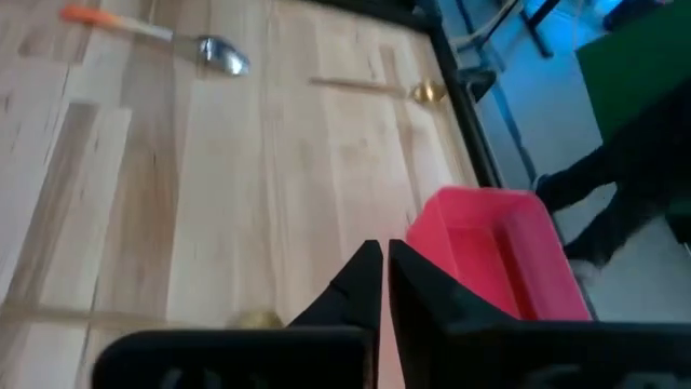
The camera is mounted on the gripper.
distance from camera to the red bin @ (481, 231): 37.7 cm.
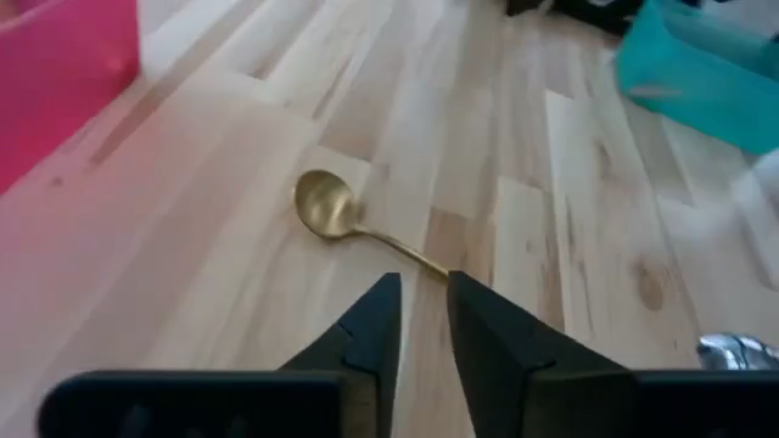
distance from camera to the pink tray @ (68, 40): 18.4 cm.
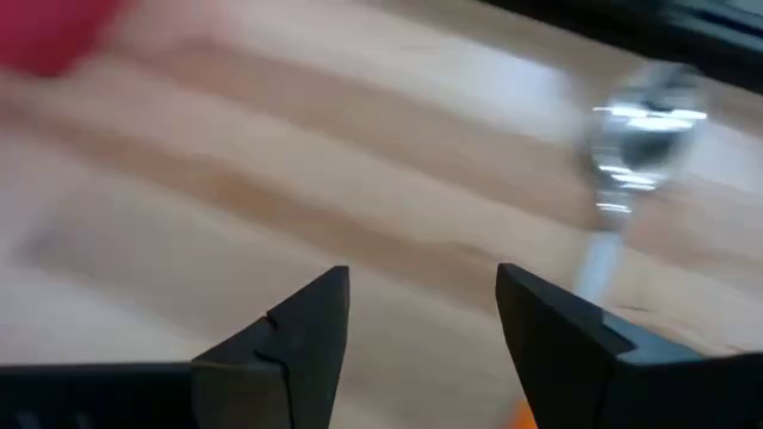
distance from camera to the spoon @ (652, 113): 17.1 cm.
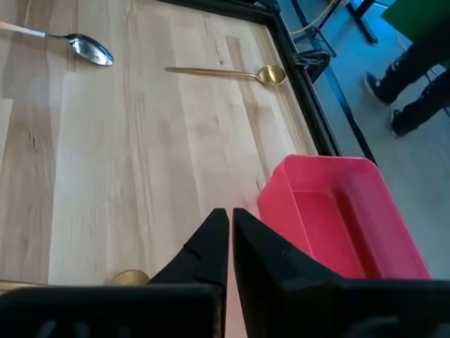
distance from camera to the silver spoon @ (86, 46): 35.1 cm.
